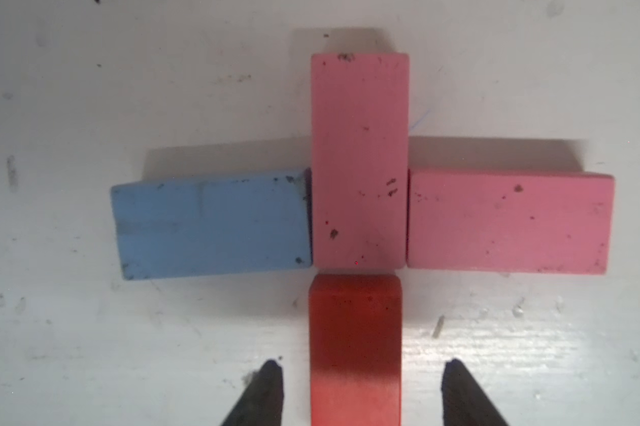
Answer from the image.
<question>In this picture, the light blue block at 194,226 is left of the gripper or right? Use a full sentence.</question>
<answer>In this image, the light blue block at 194,226 sits on the gripper's left.</answer>
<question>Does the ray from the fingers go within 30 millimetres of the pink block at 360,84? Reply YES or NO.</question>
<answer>NO</answer>
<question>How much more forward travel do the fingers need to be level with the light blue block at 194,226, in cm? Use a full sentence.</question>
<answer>To be level with the light blue block at 194,226, the gripper must still advance 2.5 centimetres.</answer>
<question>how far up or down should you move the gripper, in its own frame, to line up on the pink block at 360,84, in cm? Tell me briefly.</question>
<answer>It's 6.7 centimetres up in the gripper's frame.</answer>
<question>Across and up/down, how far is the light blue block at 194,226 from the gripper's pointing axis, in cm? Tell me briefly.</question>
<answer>Move 5.0 centimetres to the left and 3.0 centimetres up.</answer>
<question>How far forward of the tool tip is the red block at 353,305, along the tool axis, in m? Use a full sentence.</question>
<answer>Along the gripper's pointing direction, the red block at 353,305 lies ahead of the fingertips by 0.017 metres.</answer>
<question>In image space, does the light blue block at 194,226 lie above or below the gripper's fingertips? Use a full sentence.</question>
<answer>The light blue block at 194,226 appears above the gripper's fingertips in the shot.</answer>
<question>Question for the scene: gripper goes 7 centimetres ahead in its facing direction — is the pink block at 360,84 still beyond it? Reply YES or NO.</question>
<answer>NO</answer>
